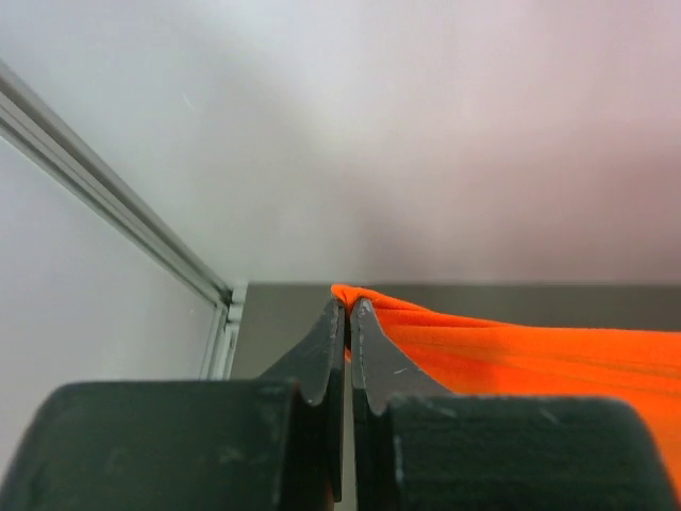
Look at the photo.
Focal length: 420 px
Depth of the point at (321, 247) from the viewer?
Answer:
~514 mm.
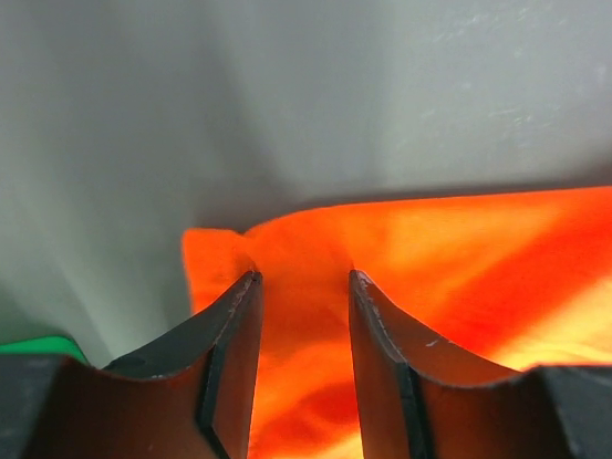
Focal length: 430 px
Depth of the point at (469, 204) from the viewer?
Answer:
~144 mm.
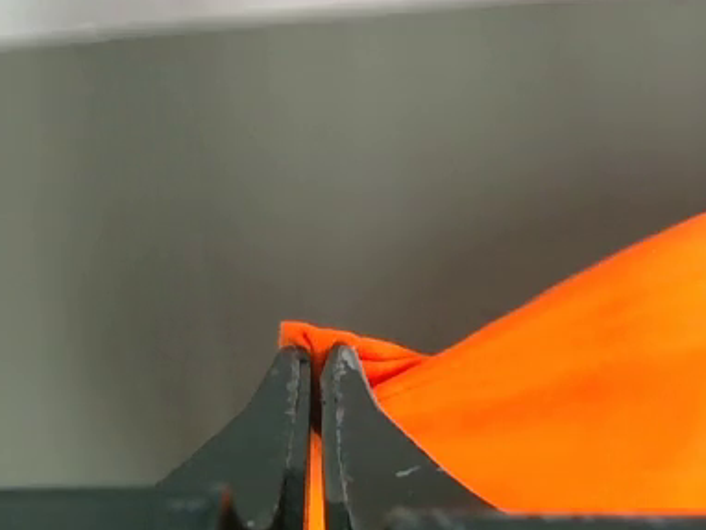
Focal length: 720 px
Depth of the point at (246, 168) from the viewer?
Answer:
~448 mm.
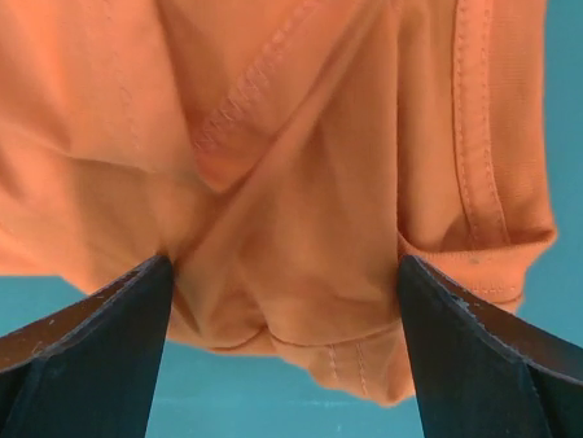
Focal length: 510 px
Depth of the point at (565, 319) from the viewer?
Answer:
~185 mm.
